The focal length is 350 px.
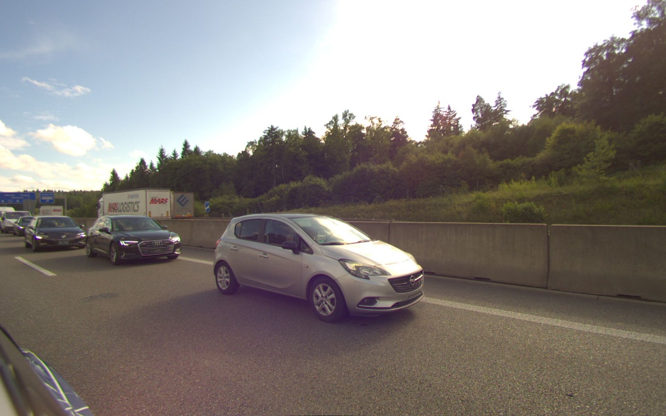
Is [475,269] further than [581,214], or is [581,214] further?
[581,214]

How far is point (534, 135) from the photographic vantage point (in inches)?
2021

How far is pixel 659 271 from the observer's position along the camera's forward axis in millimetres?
5476

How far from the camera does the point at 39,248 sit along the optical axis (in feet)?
46.4

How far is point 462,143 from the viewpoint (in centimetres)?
5542

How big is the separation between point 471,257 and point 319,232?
11.2 feet

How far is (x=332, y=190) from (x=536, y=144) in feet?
97.2

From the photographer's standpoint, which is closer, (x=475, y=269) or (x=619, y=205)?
(x=475, y=269)

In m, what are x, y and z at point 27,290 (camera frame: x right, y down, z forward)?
(-6.06, 1.65, 6.99)

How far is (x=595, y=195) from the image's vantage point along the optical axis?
24.4 meters

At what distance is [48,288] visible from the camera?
7.20 meters

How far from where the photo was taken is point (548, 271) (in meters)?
6.49

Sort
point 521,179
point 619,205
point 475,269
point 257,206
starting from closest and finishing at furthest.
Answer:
point 475,269 < point 619,205 < point 521,179 < point 257,206

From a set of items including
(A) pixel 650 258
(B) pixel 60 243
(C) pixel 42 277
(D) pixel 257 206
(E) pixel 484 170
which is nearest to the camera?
(A) pixel 650 258

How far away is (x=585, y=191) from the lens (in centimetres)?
2511

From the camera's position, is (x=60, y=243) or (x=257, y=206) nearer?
(x=60, y=243)

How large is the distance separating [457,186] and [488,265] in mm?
33113

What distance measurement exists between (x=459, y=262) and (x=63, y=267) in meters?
11.0

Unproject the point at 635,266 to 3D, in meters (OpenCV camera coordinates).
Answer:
(5.06, 0.95, 5.69)

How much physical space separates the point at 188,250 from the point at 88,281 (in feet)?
21.5

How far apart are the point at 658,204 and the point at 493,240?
22.6 m

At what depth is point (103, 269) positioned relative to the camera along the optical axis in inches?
387

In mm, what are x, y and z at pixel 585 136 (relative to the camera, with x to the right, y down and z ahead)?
(24147, -6432, 32436)
